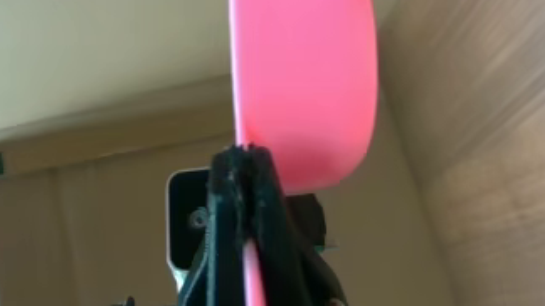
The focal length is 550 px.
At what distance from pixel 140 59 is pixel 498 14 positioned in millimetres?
489

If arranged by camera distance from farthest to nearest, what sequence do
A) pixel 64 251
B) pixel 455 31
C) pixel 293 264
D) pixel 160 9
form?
pixel 64 251 > pixel 455 31 > pixel 160 9 > pixel 293 264

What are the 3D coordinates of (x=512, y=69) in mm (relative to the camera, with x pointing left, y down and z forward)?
(-276, -97, 650)

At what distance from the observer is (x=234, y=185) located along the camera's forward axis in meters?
0.102

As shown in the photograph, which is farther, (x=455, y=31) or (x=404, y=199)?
(x=404, y=199)

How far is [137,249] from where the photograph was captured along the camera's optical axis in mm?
919

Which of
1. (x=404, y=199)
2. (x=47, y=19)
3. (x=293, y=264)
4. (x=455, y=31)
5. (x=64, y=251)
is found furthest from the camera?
(x=404, y=199)

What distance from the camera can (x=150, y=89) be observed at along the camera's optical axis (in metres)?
0.923

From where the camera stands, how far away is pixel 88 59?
0.763 m

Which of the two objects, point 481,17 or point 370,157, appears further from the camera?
point 370,157

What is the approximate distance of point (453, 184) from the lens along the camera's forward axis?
85.2 cm

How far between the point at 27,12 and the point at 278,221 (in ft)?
2.039

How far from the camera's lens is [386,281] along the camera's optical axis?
93.2 cm

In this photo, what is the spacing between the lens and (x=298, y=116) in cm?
12.5

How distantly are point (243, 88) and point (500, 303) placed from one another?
788mm

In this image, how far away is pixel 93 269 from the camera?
35.71 inches

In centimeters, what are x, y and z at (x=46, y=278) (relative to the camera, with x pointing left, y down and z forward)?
(38.1, 21.1, 89.4)

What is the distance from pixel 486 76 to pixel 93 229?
2.153 ft

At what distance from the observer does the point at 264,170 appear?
104 millimetres

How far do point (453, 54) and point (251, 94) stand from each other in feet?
2.294

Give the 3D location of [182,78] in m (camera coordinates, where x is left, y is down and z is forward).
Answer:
(0.154, -0.127, 0.915)

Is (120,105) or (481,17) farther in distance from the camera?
(120,105)

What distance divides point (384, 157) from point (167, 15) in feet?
1.545
